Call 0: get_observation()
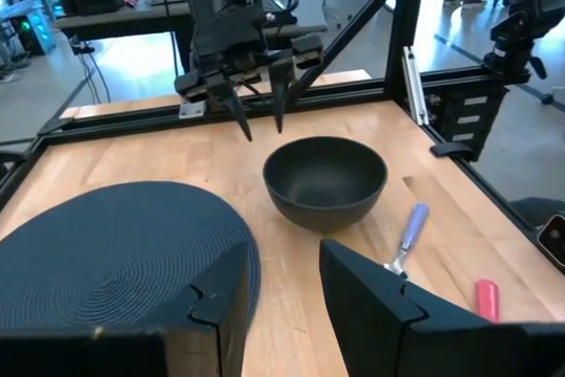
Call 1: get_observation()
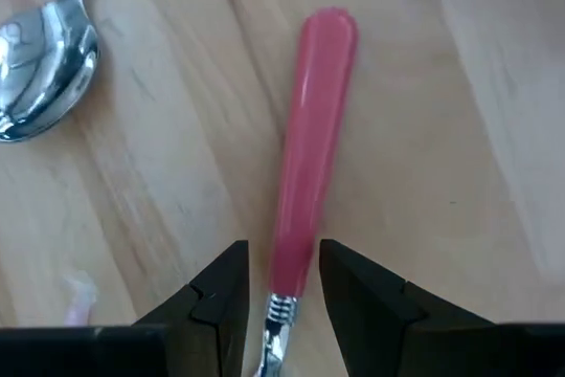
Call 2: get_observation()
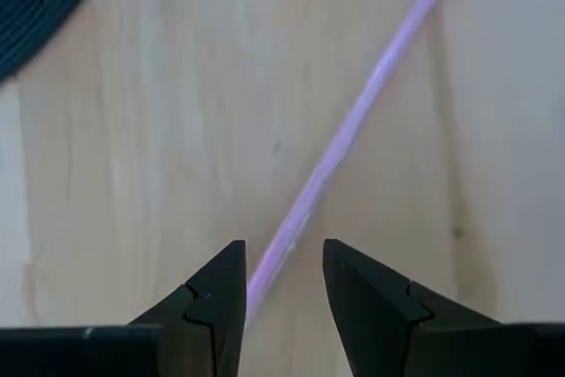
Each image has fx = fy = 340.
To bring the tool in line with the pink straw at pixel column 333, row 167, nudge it right.
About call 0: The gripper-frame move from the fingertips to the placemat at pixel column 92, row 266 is 8.1 in to the left, 6.8 in down and 10.4 in forward.
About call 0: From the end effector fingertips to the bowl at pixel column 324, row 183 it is 14.7 in.
